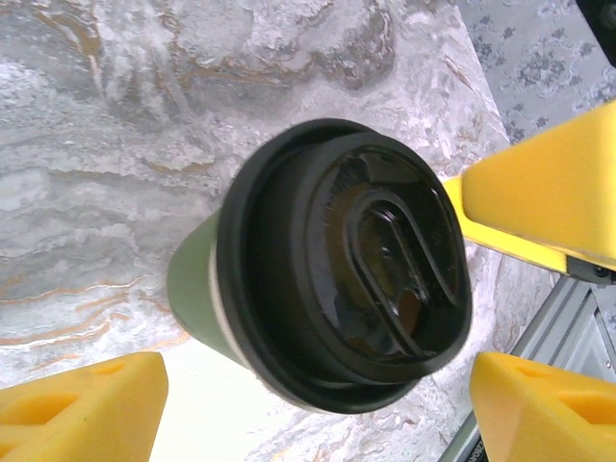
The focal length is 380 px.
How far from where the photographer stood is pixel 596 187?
3.14 inches

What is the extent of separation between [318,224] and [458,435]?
0.294 meters

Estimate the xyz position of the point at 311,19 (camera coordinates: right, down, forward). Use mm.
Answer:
(-1, -160, 283)

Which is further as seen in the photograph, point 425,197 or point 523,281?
point 523,281

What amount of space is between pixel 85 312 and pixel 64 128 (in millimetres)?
88

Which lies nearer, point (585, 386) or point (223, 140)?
point (585, 386)

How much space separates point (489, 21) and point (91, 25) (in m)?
0.456

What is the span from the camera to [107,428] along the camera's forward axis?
0.226 feet

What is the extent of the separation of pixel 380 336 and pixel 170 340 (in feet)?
0.421

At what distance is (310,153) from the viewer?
0.109 meters

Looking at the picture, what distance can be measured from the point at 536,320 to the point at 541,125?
243 mm

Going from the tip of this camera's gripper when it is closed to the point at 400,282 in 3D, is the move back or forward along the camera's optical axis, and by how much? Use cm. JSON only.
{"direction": "forward", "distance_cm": 2.6}

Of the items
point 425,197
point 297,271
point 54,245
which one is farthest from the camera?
point 54,245

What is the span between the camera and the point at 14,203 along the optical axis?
0.535 feet

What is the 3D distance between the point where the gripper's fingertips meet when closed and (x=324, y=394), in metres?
0.015

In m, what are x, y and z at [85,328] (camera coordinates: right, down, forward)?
(-0.104, 0.044, 0.171)

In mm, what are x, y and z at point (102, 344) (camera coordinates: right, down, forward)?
(-98, 52, 174)

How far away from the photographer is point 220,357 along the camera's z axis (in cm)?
20.5

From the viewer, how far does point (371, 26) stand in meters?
0.324

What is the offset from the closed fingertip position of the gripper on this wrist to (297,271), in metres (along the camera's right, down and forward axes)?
(-0.005, -0.025, 0.001)

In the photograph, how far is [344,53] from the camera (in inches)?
11.73

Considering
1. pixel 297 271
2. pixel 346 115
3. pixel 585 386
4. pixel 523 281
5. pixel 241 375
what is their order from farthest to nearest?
pixel 523 281 → pixel 346 115 → pixel 241 375 → pixel 297 271 → pixel 585 386

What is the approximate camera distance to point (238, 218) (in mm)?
100

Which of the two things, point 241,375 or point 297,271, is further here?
point 241,375

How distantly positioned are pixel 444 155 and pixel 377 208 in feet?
0.888

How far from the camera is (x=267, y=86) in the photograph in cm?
25.0

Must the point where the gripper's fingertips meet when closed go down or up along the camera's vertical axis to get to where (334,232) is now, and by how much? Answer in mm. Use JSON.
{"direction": "up", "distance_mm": 35}
